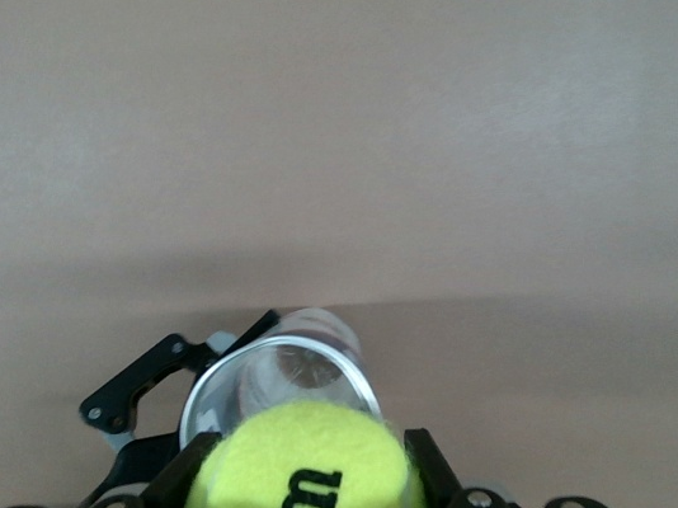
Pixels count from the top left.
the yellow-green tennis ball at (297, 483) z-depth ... 11.5 cm
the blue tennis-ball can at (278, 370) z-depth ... 29.2 cm
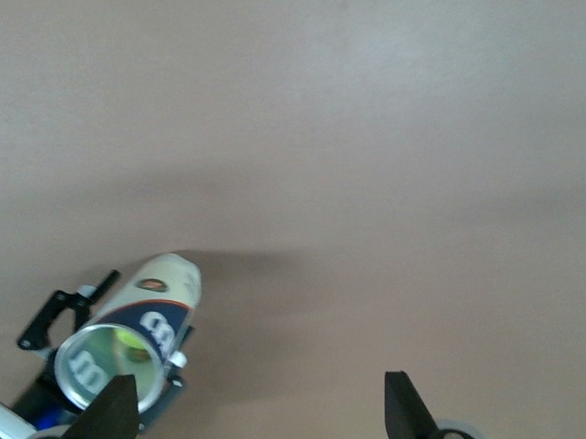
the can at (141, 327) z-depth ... 32.2 cm
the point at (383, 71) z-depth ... 46.5 cm
